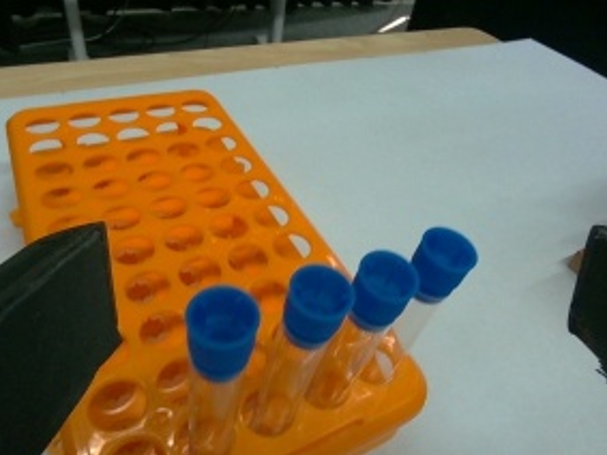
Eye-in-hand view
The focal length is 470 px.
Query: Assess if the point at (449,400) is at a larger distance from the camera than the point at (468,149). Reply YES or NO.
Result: NO
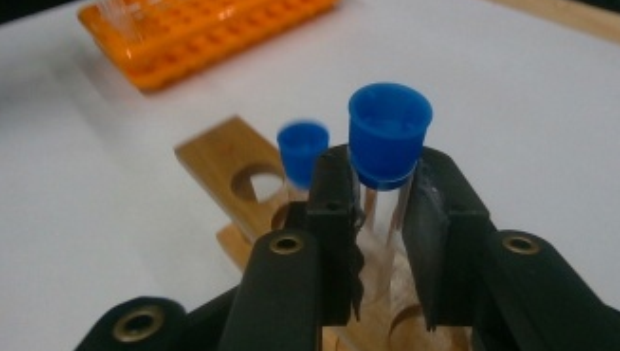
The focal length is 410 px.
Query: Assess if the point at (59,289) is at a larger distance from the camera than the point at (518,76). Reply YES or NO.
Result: NO
